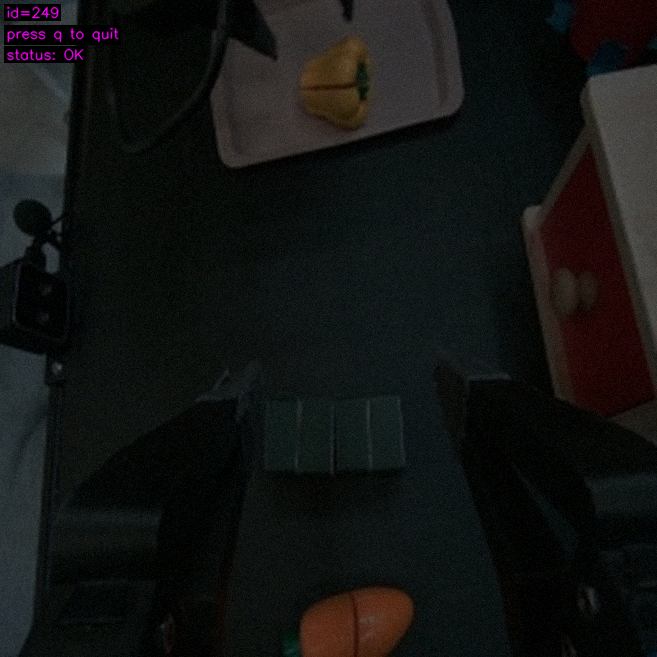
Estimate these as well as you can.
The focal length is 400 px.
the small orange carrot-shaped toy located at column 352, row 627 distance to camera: 22.6 centimeters
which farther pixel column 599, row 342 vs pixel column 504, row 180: pixel column 504, row 180
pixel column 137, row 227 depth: 35.2 centimeters
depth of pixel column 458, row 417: 12.7 centimeters
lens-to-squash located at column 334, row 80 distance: 33.6 centimeters
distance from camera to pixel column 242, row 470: 12.1 centimeters
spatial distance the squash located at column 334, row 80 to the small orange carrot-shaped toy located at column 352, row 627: 30.2 centimeters
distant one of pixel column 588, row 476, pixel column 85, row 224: pixel column 85, row 224
